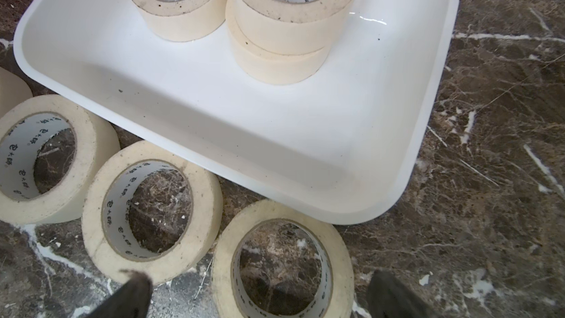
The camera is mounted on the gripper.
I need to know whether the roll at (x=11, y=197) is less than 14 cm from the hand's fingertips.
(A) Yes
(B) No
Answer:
B
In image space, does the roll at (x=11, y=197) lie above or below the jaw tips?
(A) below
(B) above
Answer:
B
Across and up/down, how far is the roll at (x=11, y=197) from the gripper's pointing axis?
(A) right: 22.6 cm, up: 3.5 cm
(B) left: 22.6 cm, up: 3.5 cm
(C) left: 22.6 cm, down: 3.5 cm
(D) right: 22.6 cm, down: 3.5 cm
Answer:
C
